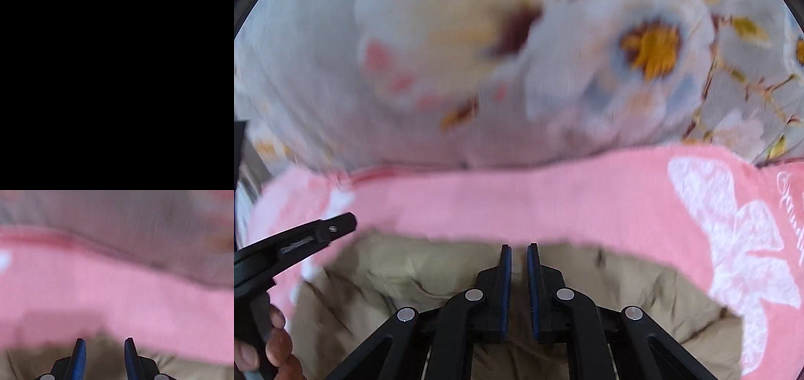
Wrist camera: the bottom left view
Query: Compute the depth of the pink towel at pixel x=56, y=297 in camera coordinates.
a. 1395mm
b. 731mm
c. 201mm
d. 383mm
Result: c
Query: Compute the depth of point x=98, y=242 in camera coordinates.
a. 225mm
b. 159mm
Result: a
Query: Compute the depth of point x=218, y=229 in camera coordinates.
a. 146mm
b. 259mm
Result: a
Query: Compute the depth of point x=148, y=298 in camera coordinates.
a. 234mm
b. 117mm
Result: a
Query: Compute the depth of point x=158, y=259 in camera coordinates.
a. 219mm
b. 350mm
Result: a
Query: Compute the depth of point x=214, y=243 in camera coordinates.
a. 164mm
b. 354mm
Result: a
